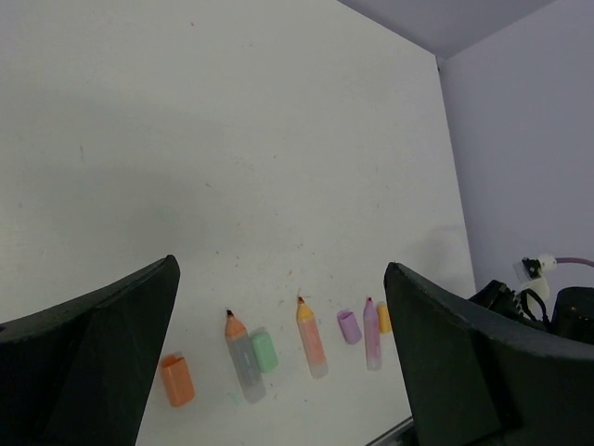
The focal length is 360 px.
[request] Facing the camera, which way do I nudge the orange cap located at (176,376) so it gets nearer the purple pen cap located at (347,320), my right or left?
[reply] left
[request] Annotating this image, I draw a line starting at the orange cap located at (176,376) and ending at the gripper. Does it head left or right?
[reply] right
